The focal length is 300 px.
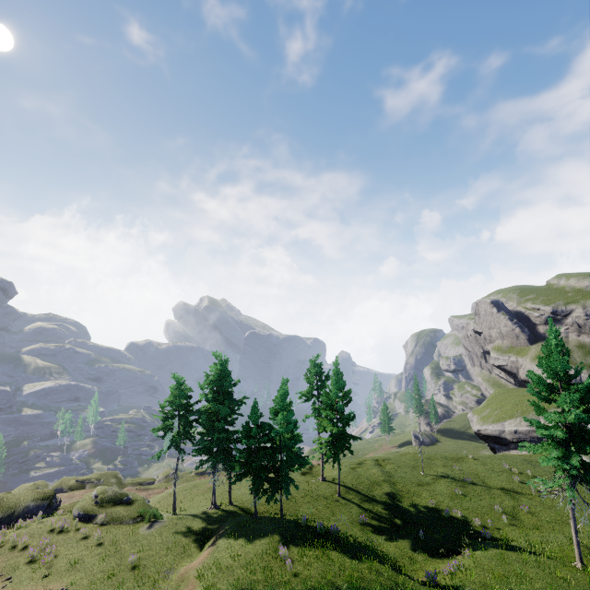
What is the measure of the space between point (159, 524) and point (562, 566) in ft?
92.5

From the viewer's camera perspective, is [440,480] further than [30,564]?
Yes

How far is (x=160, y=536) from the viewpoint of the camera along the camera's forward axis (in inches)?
880

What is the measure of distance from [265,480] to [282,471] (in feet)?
4.89

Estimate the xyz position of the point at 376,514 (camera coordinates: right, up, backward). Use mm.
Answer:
(7385, -19902, -26703)

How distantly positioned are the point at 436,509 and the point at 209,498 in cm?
2202

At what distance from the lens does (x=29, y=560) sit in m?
20.5

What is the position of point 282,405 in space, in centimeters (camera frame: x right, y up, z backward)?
(-105, -927, -2481)

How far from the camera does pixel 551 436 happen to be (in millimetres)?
19719

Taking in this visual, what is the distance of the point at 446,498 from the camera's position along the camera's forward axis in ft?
95.5

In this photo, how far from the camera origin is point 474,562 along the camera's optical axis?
17.8 m

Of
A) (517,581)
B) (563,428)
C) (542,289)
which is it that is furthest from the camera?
(542,289)

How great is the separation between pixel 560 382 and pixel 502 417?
34.9 m

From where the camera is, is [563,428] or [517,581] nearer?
[517,581]

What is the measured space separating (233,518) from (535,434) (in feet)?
149

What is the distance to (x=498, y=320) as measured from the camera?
68.4 metres

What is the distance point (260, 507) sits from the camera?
89.2 ft

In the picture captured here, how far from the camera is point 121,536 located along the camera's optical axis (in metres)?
22.4

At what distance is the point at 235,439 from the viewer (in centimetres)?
2830

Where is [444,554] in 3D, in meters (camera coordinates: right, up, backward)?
(10.82, -18.75, -21.31)

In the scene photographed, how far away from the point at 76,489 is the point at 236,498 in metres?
38.4

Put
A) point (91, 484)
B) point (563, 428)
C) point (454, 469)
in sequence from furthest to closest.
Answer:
point (91, 484)
point (454, 469)
point (563, 428)

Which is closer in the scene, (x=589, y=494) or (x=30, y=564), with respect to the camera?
(x=30, y=564)
